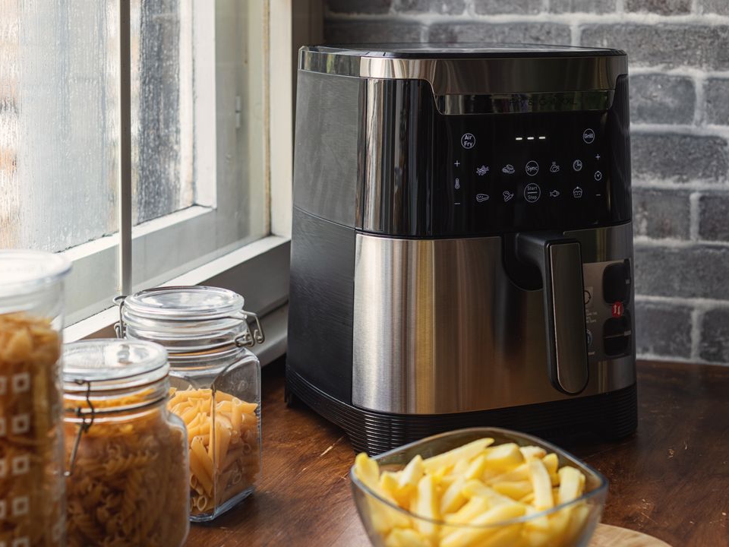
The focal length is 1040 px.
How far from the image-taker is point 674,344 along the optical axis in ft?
4.42

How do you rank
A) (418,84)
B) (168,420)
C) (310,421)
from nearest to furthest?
(168,420) → (418,84) → (310,421)

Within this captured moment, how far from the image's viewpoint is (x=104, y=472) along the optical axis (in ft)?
2.30

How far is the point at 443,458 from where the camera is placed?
739 mm

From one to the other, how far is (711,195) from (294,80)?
56cm

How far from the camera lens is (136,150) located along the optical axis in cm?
109

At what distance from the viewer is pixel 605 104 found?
38.4 inches

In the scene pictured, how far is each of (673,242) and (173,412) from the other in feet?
2.48

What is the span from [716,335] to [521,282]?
1.63ft

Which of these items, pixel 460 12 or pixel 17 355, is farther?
pixel 460 12

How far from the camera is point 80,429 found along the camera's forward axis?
70 cm

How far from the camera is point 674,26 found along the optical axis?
1286 millimetres

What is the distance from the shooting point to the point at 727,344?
1.33 metres

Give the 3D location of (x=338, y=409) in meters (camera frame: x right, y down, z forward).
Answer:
(-0.03, 0.13, 1.01)

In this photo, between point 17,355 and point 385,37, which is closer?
point 17,355

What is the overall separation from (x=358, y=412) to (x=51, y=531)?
38 centimetres

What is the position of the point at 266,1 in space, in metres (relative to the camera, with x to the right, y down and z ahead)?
(-0.13, -0.36, 1.35)

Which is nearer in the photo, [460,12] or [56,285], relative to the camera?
[56,285]

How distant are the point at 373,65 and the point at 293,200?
223 millimetres

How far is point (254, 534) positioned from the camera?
0.84m

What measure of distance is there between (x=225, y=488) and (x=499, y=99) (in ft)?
1.35

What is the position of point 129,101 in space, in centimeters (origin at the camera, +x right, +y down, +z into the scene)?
(-23, -17, 103)

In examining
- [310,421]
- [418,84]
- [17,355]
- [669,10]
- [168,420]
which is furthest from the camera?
[669,10]
